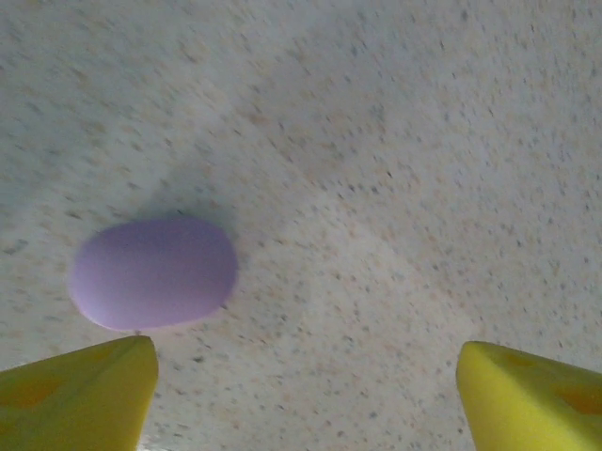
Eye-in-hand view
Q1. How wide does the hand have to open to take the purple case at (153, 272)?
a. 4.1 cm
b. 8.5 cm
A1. a.

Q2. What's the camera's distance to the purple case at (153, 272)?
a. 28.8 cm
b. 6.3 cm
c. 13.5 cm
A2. c.

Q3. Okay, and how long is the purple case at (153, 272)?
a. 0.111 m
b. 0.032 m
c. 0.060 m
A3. c.

